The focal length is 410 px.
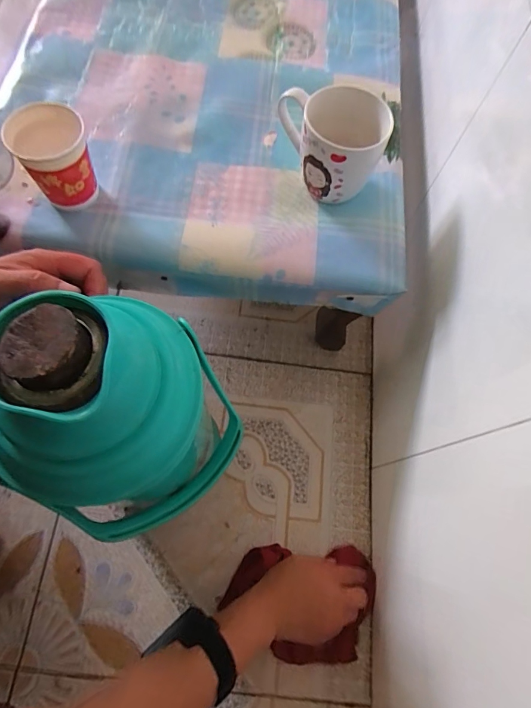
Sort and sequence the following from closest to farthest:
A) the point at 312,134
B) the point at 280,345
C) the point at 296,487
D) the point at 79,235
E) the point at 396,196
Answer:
1. the point at 312,134
2. the point at 79,235
3. the point at 396,196
4. the point at 296,487
5. the point at 280,345

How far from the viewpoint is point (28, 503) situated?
52.0cm

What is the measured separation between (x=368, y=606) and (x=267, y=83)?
0.641 m

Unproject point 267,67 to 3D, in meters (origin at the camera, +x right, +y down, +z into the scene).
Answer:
(0.002, -0.354, 0.506)

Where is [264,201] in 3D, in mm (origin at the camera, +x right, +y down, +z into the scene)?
(-1, -165, 443)

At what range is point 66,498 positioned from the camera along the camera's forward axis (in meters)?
0.256

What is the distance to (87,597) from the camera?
48.5cm

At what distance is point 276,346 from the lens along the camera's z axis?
618mm

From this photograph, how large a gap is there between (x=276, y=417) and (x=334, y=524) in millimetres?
157

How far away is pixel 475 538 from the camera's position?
30.8 cm

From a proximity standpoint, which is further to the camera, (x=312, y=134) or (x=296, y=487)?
(x=296, y=487)

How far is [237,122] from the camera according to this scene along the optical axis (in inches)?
18.93

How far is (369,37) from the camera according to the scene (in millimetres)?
543

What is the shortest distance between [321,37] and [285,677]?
784 mm

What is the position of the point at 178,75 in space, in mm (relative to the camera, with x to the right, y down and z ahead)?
(-106, -339, 498)

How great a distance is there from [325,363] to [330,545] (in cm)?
24.7

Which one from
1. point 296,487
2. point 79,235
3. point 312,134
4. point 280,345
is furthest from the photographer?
point 280,345

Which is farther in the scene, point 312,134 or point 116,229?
point 116,229

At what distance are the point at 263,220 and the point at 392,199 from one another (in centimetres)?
14.8

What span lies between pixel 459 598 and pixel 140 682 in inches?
9.96

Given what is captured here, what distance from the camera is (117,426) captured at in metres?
0.236

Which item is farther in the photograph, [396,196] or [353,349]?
[353,349]

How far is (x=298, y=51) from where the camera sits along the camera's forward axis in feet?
1.720
